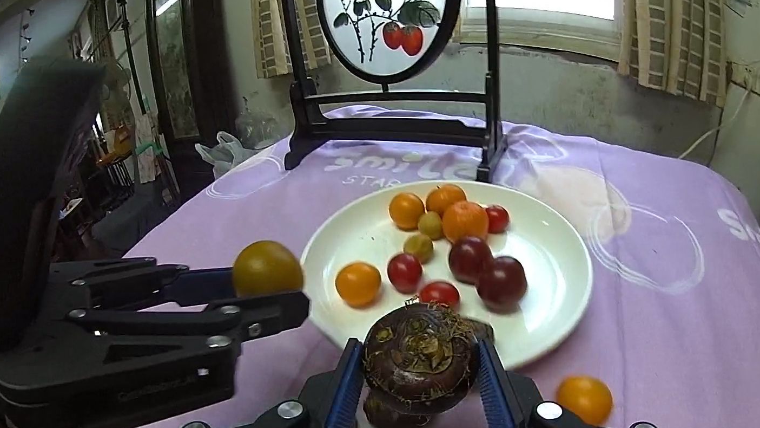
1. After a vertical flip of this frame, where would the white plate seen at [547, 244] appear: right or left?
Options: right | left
right
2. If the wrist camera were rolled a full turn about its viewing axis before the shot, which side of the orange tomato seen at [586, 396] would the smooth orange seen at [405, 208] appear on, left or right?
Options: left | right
left
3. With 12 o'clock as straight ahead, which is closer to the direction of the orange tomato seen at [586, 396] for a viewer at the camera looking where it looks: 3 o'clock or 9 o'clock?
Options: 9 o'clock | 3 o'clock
3 o'clock
